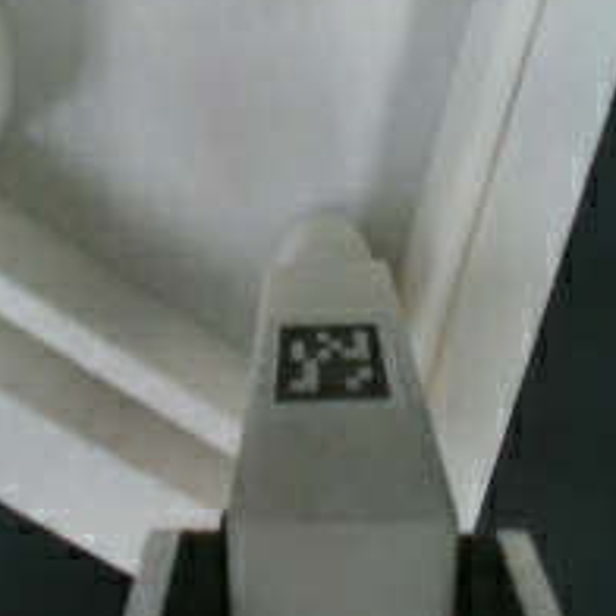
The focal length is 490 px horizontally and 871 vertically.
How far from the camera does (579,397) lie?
0.542ft

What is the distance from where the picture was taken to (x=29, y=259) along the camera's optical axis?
14.1 cm

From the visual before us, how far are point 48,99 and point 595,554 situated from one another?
19.9 centimetres

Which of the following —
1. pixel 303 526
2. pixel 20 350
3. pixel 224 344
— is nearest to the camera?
pixel 303 526

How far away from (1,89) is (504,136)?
136mm

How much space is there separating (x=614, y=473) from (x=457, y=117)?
0.096 meters

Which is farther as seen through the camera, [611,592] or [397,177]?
[611,592]

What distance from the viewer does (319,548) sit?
0.217 feet

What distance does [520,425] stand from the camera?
6.60 inches

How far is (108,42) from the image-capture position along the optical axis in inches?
5.63

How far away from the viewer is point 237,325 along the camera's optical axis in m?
0.160

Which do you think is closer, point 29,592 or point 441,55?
point 441,55

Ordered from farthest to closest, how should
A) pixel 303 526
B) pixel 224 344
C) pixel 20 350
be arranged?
pixel 224 344
pixel 20 350
pixel 303 526

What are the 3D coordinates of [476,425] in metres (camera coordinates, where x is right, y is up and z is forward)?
(0.045, -0.018, 0.135)

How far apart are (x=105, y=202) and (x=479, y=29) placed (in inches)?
4.39

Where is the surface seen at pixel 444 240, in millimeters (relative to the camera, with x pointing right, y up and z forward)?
(34, 10, 125)

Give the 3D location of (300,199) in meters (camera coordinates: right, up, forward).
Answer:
(-0.002, 0.019, 0.152)

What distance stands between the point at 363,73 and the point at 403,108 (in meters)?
0.013

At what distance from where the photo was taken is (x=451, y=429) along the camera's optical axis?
0.136 m

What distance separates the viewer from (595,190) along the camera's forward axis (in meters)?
0.152

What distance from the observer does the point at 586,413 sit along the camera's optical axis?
0.546 ft

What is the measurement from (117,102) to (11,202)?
3.9 centimetres

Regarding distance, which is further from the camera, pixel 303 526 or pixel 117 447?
pixel 117 447
